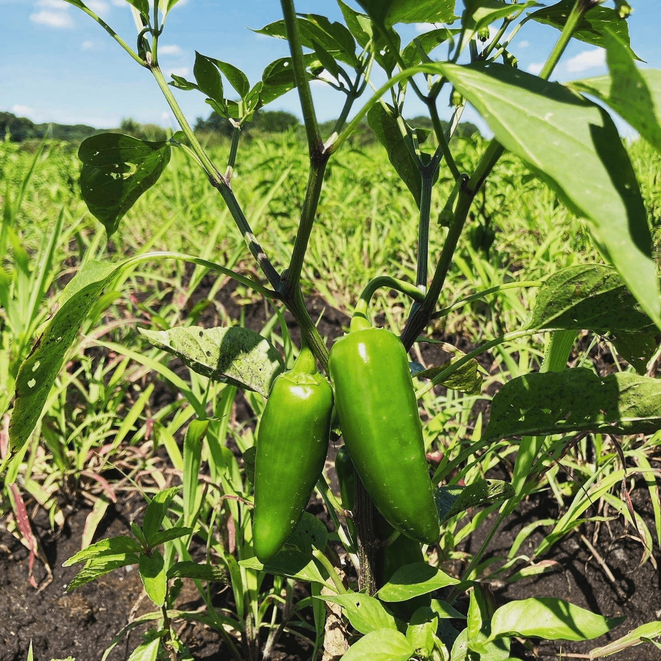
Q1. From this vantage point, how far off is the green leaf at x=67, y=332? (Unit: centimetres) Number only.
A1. 32.7

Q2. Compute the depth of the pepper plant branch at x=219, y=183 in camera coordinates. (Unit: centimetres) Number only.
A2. 35.0

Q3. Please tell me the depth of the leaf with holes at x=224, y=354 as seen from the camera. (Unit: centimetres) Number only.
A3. 38.6

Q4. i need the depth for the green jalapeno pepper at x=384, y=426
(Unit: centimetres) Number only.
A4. 32.0

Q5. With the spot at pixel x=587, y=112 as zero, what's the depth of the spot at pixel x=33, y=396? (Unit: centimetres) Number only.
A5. 7.9

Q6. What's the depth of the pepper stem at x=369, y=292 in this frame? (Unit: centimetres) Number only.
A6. 34.0

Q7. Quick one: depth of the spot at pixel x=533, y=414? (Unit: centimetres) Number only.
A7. 35.3

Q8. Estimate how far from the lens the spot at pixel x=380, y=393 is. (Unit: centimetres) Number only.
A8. 31.9

